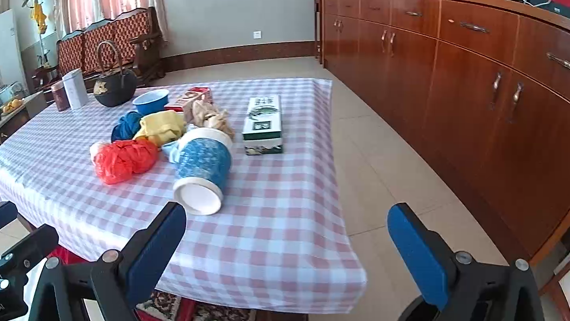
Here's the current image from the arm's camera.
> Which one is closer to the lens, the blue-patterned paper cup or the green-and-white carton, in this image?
The blue-patterned paper cup.
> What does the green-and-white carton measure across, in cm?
5.3 cm.
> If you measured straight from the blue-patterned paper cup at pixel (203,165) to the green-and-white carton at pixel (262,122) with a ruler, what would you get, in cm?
13.1 cm.
